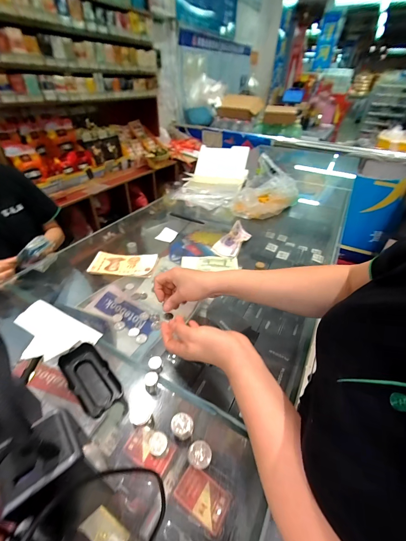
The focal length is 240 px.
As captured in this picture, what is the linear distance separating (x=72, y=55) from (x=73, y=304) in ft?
4.343

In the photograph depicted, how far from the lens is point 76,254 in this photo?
1.558 meters

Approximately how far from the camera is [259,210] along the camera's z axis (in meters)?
0.735

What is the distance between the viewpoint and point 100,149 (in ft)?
5.134

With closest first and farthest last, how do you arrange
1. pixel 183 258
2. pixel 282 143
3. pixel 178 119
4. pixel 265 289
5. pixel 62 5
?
pixel 265 289 < pixel 183 258 < pixel 62 5 < pixel 282 143 < pixel 178 119

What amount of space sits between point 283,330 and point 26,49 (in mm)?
1567

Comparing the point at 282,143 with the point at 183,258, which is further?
the point at 282,143

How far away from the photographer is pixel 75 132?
148.4 centimetres

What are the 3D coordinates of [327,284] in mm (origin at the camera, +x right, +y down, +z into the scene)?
(184, 21, 357)

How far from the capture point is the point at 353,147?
1.692 m

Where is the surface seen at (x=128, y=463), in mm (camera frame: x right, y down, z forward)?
(-135, 348, 434)

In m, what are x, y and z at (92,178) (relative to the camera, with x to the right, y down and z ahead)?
(-0.696, -0.581, 1.518)

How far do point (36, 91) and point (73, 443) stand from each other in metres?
1.536

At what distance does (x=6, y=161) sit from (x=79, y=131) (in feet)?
1.737

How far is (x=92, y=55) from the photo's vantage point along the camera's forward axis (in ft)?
4.426

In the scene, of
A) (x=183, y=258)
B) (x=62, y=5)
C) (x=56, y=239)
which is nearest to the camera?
(x=183, y=258)

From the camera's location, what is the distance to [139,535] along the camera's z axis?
1.187 ft

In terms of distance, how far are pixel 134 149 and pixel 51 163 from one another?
71.9cm

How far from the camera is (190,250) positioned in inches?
36.67

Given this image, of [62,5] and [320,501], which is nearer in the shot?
[320,501]

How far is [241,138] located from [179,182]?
74.5 centimetres

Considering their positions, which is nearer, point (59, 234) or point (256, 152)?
point (59, 234)

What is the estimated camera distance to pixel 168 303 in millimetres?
431
